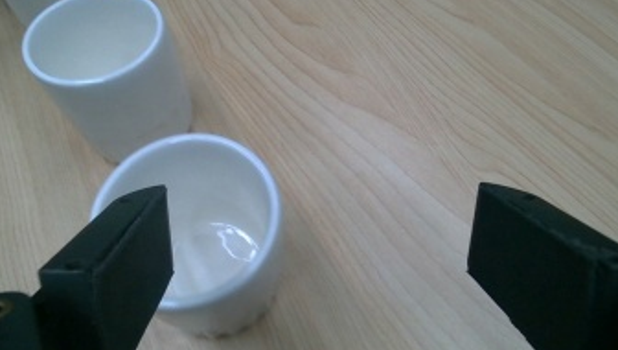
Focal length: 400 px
Which of the spot at (206, 139) or the spot at (374, 299) is the shorter distance from the camera? Reply in plain English.
Looks like the spot at (206, 139).

Would you say the spot at (162, 19) or the spot at (287, 24) is farther from the camera? Reply in plain English.
I'd go with the spot at (287, 24).

is the camera less than 300 mm away from the spot at (466, 70)
(Y/N)
Y

Estimate the distance from the camera to the spot at (552, 288). Roughly is fine. Reply in plain English.
Roughly 74 mm from the viewpoint.

Could you tell me how far apart the spot at (466, 70) and the spot at (206, 139) really are? Roughly is fine. Reply in plain English.
Roughly 185 mm in a straight line.

What's the z-distance of the spot at (381, 317) from the camera? Roughly is fine. Reply in plain English.
About 181 mm.

Compute the norm of the vector from the spot at (381, 317) to the spot at (374, 299). Roughly is fine. Reply in plain English.
They're about 9 mm apart.

